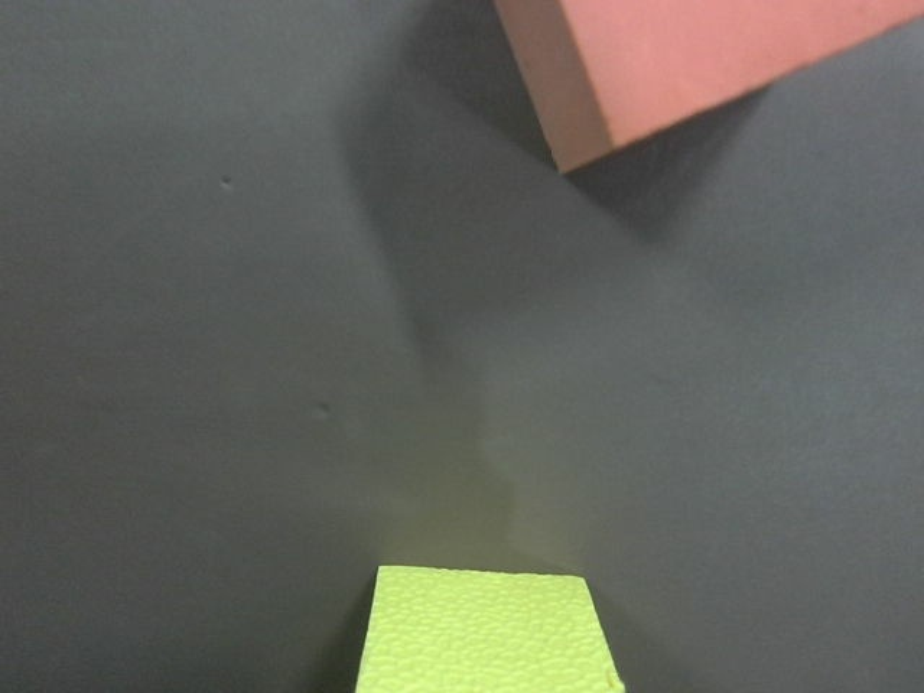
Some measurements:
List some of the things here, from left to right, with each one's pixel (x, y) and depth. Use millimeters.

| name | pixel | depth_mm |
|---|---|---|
| lime green textured block | [430, 630] | 164 |
| red block | [601, 77] | 110 |

